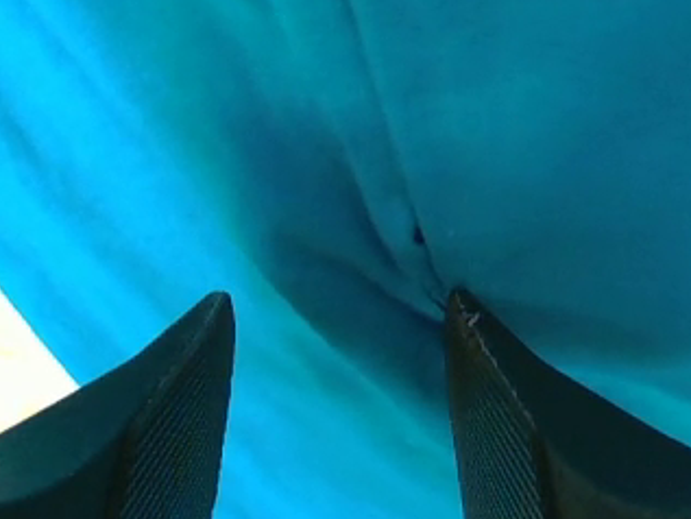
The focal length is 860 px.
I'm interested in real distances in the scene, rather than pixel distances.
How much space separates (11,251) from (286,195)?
78 mm

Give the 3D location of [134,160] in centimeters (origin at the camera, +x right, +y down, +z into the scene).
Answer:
(-3.8, -1.8, 15.3)

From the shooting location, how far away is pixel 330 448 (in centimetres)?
19.3

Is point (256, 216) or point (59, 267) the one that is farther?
point (59, 267)

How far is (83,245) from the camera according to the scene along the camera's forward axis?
0.579ft

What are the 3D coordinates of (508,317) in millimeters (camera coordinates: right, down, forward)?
(27, 10, 145)

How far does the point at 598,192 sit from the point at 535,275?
0.02m

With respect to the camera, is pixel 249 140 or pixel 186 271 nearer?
pixel 249 140

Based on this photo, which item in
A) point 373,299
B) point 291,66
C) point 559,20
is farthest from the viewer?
point 373,299

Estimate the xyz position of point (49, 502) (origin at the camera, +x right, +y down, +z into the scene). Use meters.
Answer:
(-0.021, 0.017, 0.062)

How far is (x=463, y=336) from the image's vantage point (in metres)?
0.13

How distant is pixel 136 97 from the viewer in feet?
0.47

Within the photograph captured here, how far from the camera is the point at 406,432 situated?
7.03 inches

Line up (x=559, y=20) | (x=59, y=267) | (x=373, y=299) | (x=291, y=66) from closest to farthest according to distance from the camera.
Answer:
1. (x=559, y=20)
2. (x=291, y=66)
3. (x=373, y=299)
4. (x=59, y=267)

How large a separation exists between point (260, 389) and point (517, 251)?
0.07 meters

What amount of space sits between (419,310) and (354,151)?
33 millimetres

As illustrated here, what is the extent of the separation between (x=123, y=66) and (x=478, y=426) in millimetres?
81

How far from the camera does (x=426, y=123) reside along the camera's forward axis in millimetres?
126

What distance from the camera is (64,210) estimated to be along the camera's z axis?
17.1 cm

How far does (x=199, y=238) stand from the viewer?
0.523ft

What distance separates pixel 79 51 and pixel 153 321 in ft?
0.21

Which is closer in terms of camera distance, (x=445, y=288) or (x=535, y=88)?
(x=535, y=88)

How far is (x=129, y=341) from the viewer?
194mm
